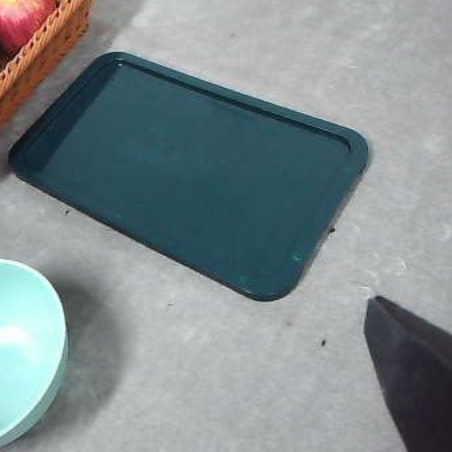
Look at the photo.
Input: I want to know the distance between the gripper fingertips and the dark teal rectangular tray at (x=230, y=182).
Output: 0.352 meters
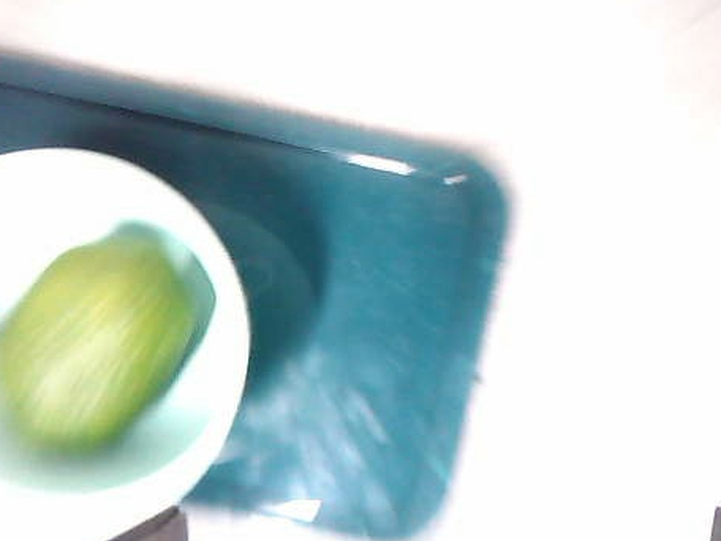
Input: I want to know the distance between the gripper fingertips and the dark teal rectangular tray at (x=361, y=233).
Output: 0.170 meters
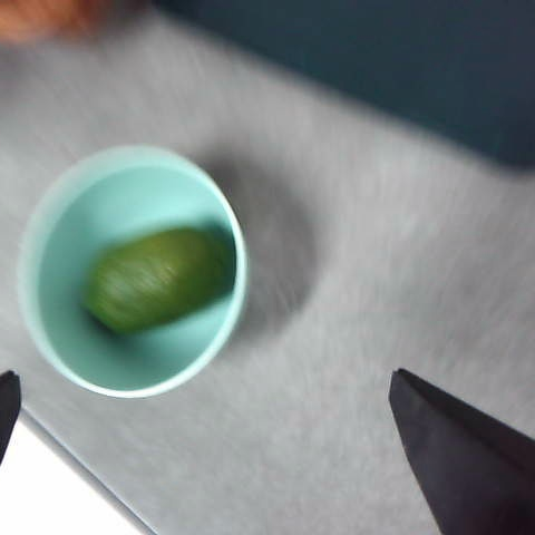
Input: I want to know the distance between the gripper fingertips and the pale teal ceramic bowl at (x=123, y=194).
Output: 0.169 meters
